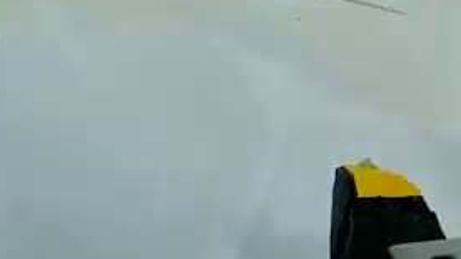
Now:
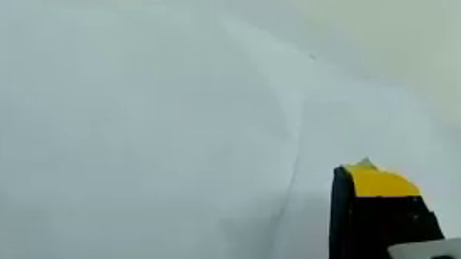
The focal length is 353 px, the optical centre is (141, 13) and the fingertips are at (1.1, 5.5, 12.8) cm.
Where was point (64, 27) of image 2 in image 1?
[77, 55]
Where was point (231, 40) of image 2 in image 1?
[228, 66]
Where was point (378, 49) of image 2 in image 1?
[366, 70]
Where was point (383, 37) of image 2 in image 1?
[371, 59]
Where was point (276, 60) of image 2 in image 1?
[269, 84]
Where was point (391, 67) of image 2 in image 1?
[377, 87]
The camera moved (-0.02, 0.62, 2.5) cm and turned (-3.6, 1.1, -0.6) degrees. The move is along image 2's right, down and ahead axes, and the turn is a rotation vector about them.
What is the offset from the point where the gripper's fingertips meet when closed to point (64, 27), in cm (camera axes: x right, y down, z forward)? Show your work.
In image 1: (77, 55)
Lens distortion: small
Corrected for the turn = (77, 55) rotated by (3.6, -1.1, 0.6) degrees = (70, 32)
Parallax in x = 70 - 64 = 6 px, too small to triangulate
Estimated depth ≈ 22.7 cm
Right of the camera = (x - centre x) × depth / focal length = (64 - 141) × 22.7 / 353 = -5.0 cm
Down from the camera = (y - centre y) × depth / focal length = (27 - 13) × 22.7 / 353 = 0.9 cm
From the fingertips = (right, down, depth) - fingertips = (-5.0, 0.9, 22.7) - (1.1, 5.5, 12.8) = (-6.1, -4.6, 9.9) cm
Between the fingers? no
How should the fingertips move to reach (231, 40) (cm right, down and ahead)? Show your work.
In image 1: (228, 66)
Lens distortion: too large to triangulate
Estimated depth ≈ 21.1 cm
Right of the camera = (x - centre x) × depth / focal length = (231 - 141) × 21.1 / 353 = 5.4 cm
Down from the camera = (y - centre y) × depth / focal length = (40 - 13) × 21.1 / 353 = 1.6 cm
From the fingertips = (right, down, depth) - fingertips = (5.4, 1.6, 21.1) - (1.1, 5.5, 12.8) = (4.3, -3.9, 8.3) cm
Between the fingers? no
